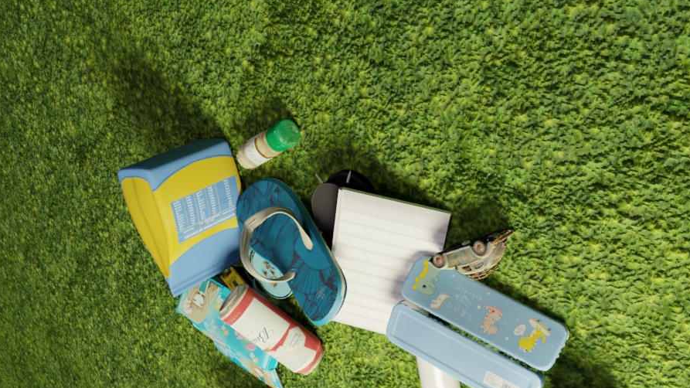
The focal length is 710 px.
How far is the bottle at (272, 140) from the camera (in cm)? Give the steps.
Edges: (237, 161), (298, 127)
Actual size ~ 10.0 cm
Size in pixels = sqrt((298 - 237)**2 + (161 - 127)**2) = 70 px
Depth = focal length * actual size / size in pixels = 710 * 10.0 / 70 = 101.4 cm
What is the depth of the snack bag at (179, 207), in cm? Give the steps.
Edges: (169, 150), (216, 274)
Actual size ~ 20.5 cm
Size in pixels = sqrt((216 - 169)**2 + (274 - 150)**2) = 133 px
Depth = focal length * actual size / size in pixels = 710 * 20.5 / 133 = 109.4 cm
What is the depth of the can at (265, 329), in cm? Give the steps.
Edges: (227, 296), (317, 365)
Actual size ~ 17.7 cm
Size in pixels = sqrt((317 - 227)**2 + (365 - 296)**2) = 113 px
Depth = focal length * actual size / size in pixels = 710 * 17.7 / 113 = 111.2 cm
